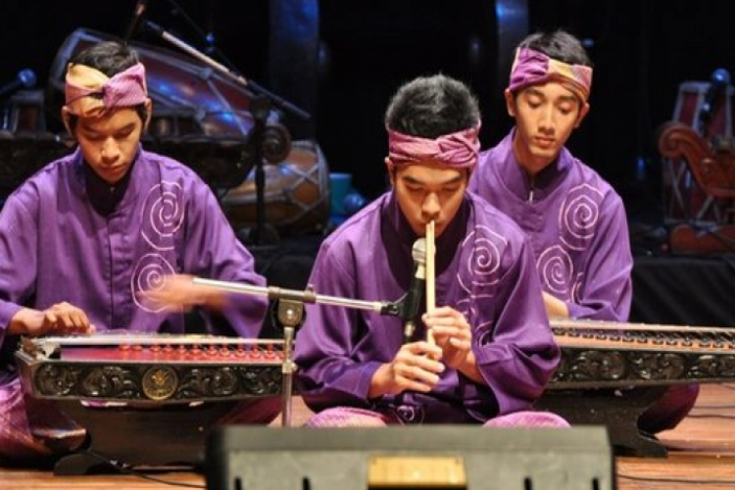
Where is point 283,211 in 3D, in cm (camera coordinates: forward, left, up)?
(1456, 34, 14)

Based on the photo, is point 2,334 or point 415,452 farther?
point 2,334

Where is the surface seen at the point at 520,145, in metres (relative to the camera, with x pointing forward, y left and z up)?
(10.66, -0.46, 0.30)

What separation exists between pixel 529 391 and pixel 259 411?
6.34 ft

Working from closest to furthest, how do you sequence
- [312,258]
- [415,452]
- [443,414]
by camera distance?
[415,452] < [443,414] < [312,258]

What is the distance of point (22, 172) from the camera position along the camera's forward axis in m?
13.2

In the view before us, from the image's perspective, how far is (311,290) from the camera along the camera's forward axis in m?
7.08

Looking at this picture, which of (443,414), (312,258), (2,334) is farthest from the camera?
(312,258)

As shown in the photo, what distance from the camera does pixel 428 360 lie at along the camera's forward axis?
7.03 m

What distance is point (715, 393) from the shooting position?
13000mm

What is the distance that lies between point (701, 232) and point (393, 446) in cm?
888

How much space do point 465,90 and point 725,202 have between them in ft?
21.1

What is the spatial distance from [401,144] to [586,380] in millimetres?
2171

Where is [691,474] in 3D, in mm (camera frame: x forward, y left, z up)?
(9602, -877, -622)

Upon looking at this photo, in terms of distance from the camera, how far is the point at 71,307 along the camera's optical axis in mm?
9070

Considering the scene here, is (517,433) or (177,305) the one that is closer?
(517,433)

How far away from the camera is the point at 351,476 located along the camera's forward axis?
5.06 meters

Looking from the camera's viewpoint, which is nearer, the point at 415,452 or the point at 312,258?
the point at 415,452

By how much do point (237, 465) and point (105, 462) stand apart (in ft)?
14.7

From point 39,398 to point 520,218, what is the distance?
6.99 feet

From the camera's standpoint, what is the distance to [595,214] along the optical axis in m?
10.6

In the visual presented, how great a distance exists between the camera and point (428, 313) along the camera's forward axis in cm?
702

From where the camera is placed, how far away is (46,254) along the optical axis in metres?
9.69
